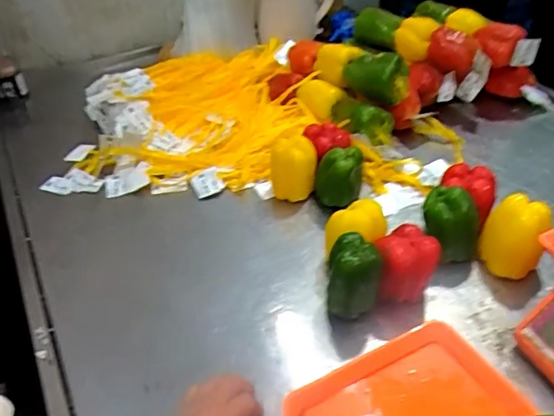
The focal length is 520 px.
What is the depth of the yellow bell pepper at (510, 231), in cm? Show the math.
Endpoints: (526, 194), (494, 275)
True size ≈ 12.3 cm
Size in the image = √((526 − 494)² + (275 − 194)²) = 87 px
Distance from the camera = focal length × true size ÷ size in the image = 520 × 12.3 ÷ 87 = 73.5 cm
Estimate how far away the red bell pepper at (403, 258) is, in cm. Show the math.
Endpoints: (408, 223), (408, 301)
True size ≈ 10.6 cm
Size in the image = 301 − 223 = 78 px
Distance from the camera = focal length × true size ÷ size in the image = 520 × 10.6 ÷ 78 = 70.7 cm
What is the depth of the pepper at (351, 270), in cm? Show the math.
Endpoints: (356, 232), (352, 319)
True size ≈ 11.2 cm
Size in the image = √((356 − 352)² + (319 − 232)²) = 87 px
Distance from the camera = focal length × true size ÷ size in the image = 520 × 11.2 ÷ 87 = 66.9 cm
